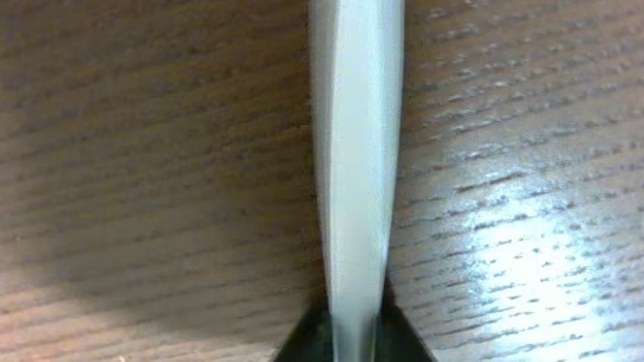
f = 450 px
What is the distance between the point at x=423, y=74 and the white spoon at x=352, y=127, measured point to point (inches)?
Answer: 0.6 in
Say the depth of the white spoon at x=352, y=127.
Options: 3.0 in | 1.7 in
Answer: 3.0 in
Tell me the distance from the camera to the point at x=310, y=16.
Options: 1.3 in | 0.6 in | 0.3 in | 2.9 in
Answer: 2.9 in
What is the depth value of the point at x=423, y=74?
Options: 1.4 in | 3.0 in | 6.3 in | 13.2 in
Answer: 3.0 in
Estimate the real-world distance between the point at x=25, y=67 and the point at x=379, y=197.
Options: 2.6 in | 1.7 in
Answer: 2.6 in
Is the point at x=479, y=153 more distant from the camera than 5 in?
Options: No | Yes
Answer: No
